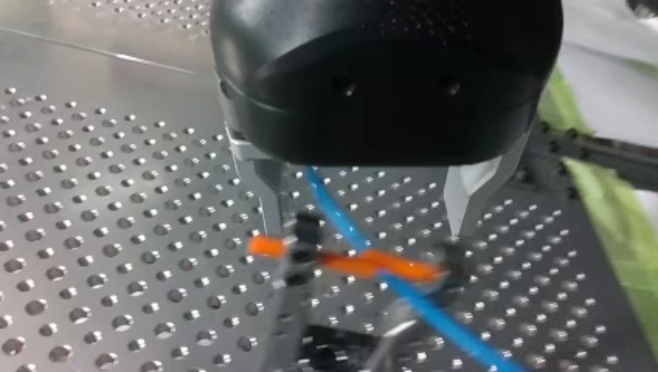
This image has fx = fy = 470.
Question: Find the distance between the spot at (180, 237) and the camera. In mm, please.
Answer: 269mm

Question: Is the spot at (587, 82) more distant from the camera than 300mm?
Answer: Yes

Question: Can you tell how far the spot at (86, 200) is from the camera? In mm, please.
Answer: 272mm

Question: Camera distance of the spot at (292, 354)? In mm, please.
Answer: 101mm

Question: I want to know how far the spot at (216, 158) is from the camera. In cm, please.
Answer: 32.0cm

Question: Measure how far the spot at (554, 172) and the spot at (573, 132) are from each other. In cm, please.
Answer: 7.7cm

